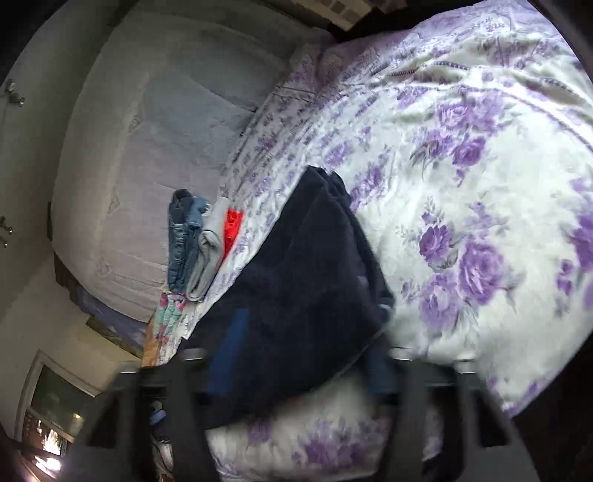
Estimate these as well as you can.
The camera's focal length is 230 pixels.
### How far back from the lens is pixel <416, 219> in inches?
3.8 in

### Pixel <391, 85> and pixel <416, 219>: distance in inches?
8.2 in

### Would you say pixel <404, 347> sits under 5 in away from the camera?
Yes

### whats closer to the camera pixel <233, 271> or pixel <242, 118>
Pixel <233, 271>

